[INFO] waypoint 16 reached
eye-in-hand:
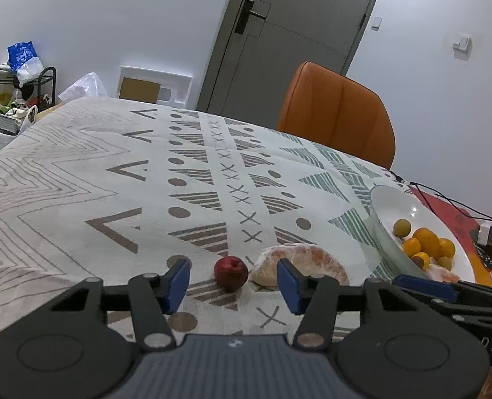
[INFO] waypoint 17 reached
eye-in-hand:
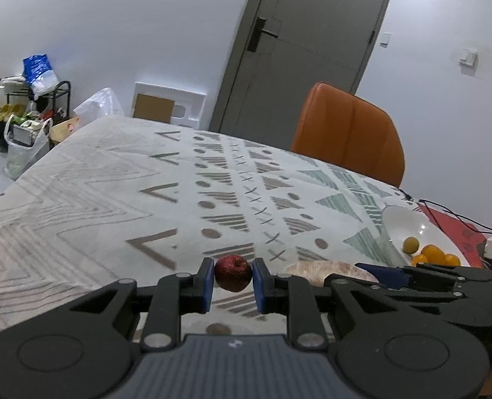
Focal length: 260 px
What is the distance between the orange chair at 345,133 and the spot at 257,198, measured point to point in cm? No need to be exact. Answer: about 60 cm
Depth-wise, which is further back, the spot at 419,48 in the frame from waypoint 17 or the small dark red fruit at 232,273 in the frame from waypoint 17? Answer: the spot at 419,48 in the frame from waypoint 17
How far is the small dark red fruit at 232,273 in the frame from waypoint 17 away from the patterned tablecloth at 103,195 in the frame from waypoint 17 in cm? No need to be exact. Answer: about 18 cm
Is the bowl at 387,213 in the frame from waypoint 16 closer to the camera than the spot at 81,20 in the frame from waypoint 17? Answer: yes
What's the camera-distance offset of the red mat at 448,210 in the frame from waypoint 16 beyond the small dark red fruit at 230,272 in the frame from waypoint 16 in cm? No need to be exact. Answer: about 40 cm
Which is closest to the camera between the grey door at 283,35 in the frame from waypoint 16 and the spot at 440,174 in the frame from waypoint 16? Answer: the spot at 440,174 in the frame from waypoint 16
